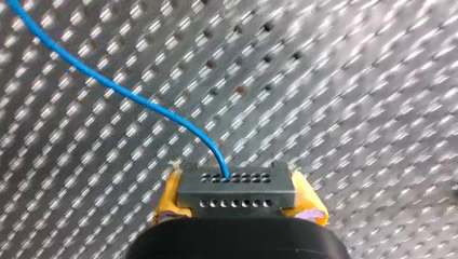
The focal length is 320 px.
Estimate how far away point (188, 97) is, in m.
0.236
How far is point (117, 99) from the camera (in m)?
0.237
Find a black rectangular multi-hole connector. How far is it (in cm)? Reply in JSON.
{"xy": [252, 194], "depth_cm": 11.7}
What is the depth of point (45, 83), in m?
0.233
